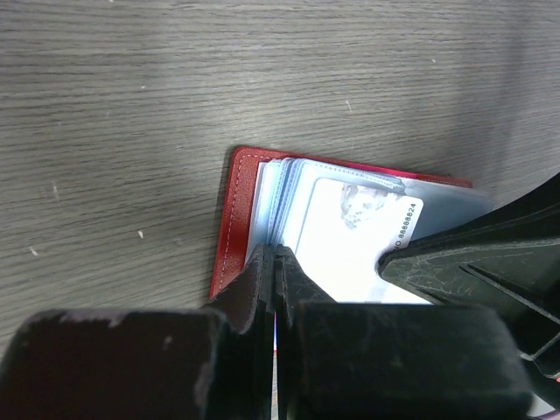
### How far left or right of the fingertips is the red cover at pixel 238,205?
1.4 centimeters left

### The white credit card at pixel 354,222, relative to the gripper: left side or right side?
Right

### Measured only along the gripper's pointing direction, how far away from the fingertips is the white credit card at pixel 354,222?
About 1.5 centimeters

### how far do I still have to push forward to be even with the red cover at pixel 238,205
About 1.3 centimeters

